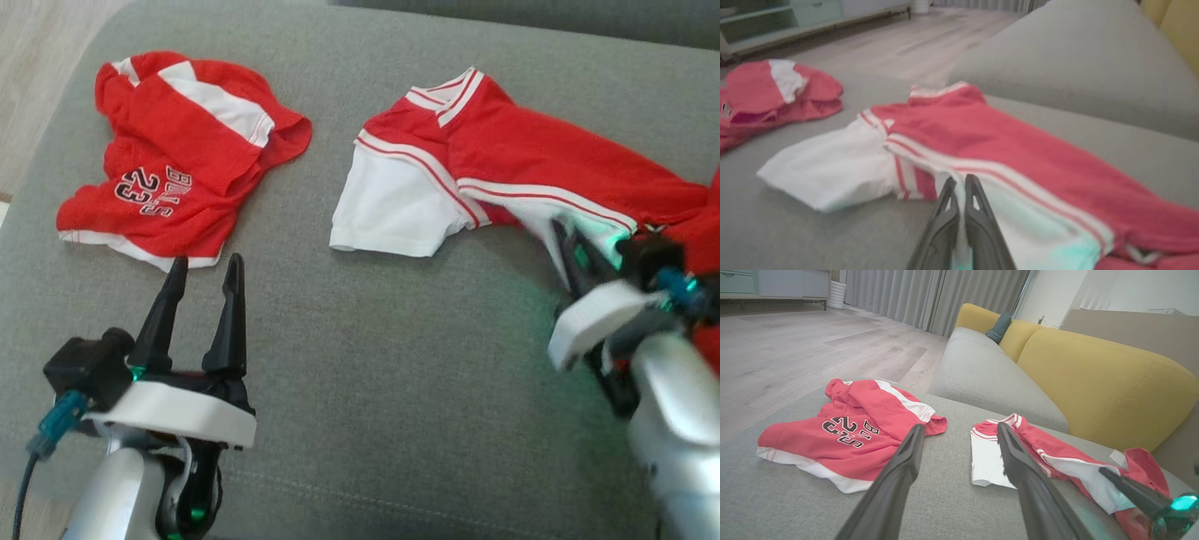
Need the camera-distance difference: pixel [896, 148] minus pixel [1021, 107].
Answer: Approximately -5.7 inches.
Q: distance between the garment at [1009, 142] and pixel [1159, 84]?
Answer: About 17.2 inches.
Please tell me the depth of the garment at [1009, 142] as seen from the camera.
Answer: It's 6.6 inches away.
